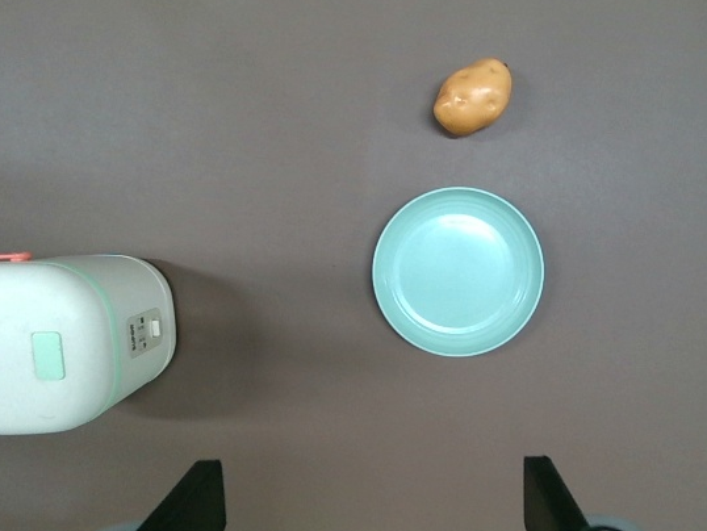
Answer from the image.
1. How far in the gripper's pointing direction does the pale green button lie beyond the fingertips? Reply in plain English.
About 0.288 metres.
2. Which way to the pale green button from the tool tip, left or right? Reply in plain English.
Hmm, left.
